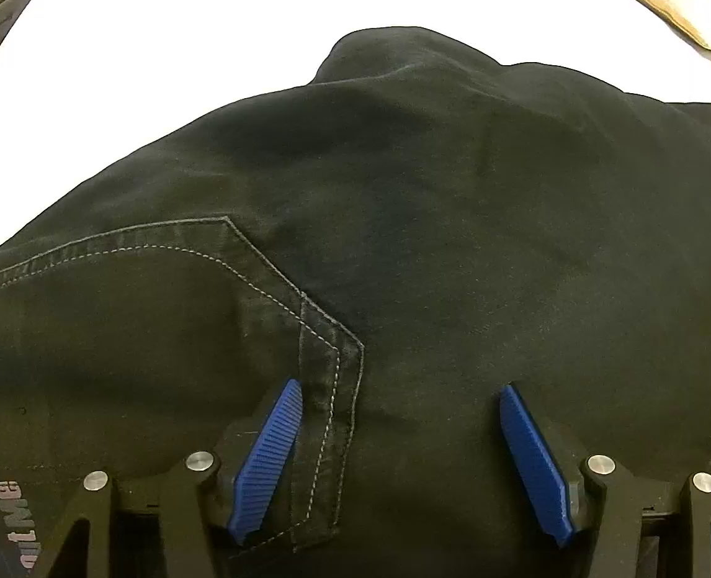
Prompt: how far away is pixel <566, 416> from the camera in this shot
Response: 11.3 centimetres

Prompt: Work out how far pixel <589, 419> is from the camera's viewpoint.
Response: 11.0 centimetres

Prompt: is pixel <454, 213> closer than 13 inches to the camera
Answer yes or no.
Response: Yes

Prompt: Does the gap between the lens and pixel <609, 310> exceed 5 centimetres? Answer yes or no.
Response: Yes

